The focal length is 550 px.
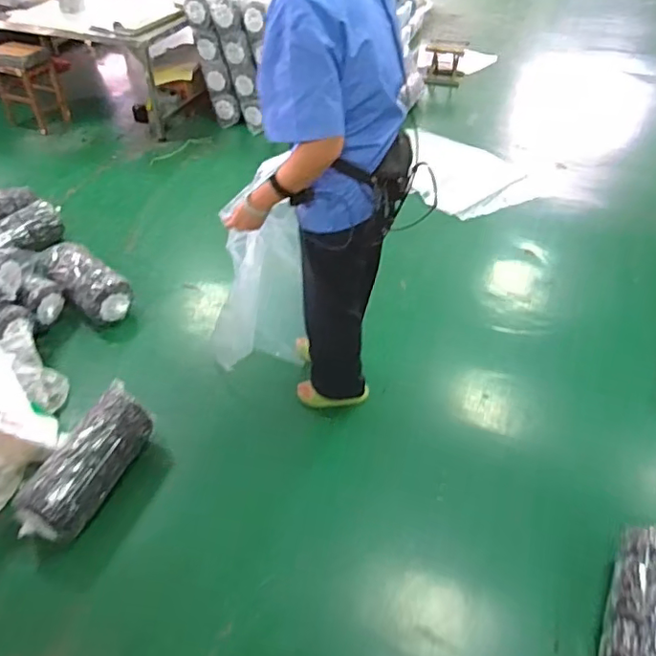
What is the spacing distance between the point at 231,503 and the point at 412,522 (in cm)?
62.8

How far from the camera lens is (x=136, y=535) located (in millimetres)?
1742

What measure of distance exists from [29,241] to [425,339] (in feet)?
6.390

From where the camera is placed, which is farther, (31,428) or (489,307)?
(489,307)

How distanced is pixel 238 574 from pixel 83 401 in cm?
87.5

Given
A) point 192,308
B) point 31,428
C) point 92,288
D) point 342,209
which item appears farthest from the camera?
point 192,308

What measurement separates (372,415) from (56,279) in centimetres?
143.8

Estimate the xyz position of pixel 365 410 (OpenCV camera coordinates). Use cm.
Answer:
(13.8, 31.1, 214.3)

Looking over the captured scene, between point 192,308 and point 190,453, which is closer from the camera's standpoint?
point 190,453

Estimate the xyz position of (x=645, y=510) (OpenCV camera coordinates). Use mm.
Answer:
(1052, 603, 1960)

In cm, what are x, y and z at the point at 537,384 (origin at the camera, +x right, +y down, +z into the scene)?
(88.4, 23.5, 242.9)

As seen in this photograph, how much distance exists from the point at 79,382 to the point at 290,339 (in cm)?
83.7

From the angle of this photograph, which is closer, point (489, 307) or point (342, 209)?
point (342, 209)

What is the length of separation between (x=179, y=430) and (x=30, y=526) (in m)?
0.619

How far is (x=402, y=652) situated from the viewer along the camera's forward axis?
153.2 cm

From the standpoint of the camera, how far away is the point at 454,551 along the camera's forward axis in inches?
73.75

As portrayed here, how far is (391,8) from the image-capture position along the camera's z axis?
4.060 feet

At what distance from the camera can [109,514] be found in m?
1.740

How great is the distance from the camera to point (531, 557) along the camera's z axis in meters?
1.858

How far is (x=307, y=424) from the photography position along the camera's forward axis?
2.135m

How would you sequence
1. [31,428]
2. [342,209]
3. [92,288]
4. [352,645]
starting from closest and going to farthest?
[342,209] → [352,645] → [31,428] → [92,288]

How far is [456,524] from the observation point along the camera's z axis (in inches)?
75.48

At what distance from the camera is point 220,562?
1.769 metres
